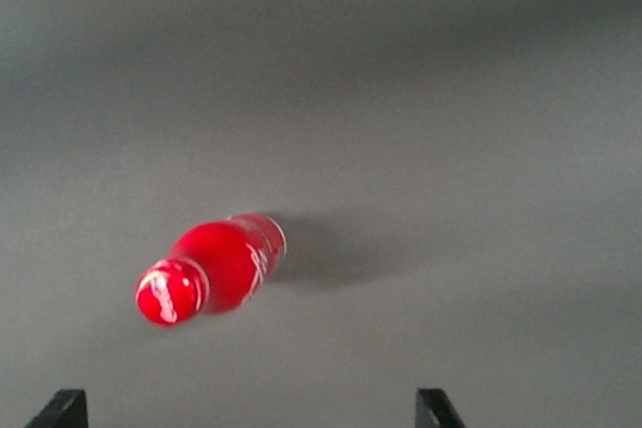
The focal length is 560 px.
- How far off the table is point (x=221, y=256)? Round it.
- 13cm
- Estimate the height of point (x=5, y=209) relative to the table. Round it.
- 0cm
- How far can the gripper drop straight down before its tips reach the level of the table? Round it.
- 25cm
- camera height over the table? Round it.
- 40cm
